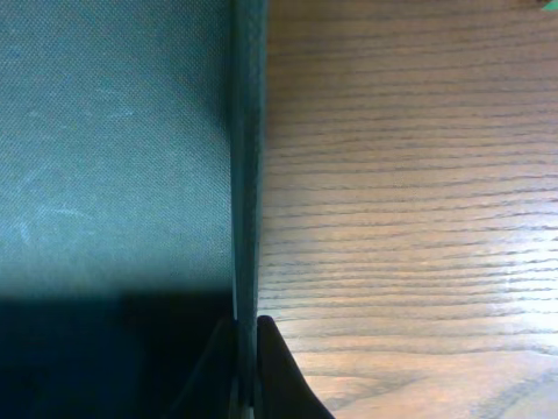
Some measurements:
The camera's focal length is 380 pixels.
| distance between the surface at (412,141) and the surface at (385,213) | 1.1in |
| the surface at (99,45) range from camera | 4.4in |
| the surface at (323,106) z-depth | 5.1in |
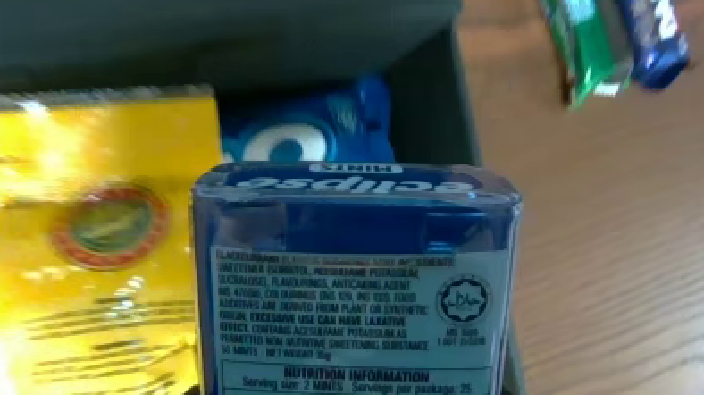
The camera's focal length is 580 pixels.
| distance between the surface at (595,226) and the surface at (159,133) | 8.6in |
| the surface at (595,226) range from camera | 11.2in |
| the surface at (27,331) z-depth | 5.2in |
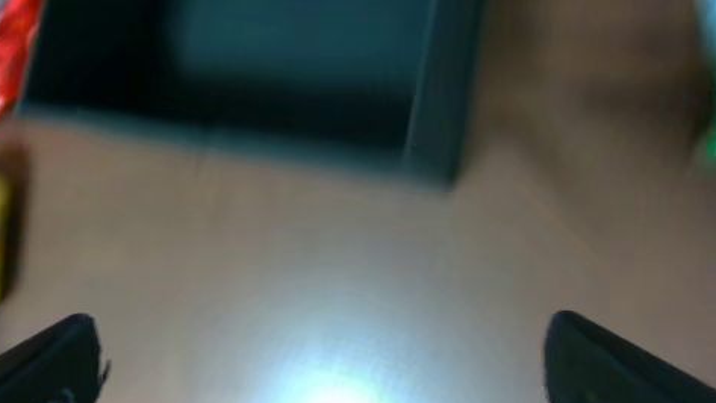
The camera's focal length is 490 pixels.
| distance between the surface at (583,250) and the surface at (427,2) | 5.3in |
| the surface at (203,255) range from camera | 10.7in |
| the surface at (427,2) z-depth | 9.5in |
